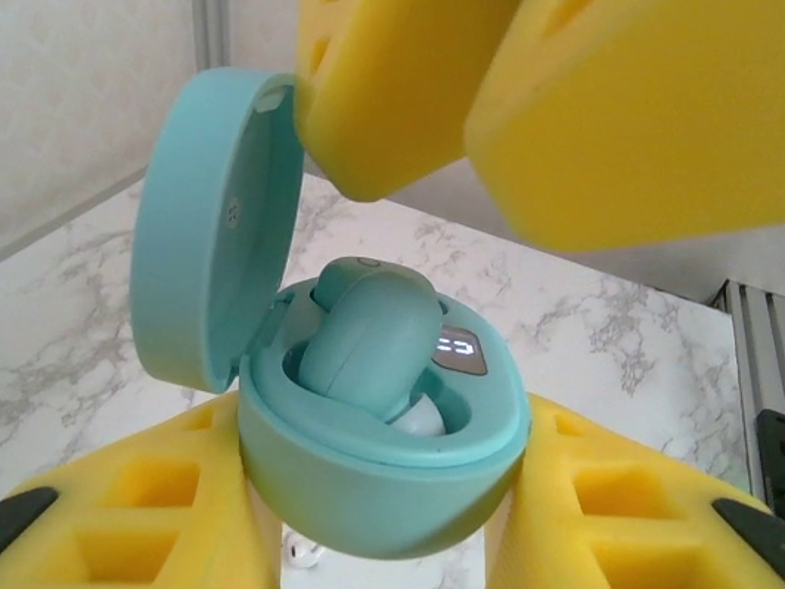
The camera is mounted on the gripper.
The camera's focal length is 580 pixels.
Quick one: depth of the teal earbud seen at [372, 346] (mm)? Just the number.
75
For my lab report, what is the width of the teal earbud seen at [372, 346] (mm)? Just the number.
15
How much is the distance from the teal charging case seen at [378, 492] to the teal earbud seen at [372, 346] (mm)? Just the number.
18
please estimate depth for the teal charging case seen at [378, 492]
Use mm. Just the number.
65
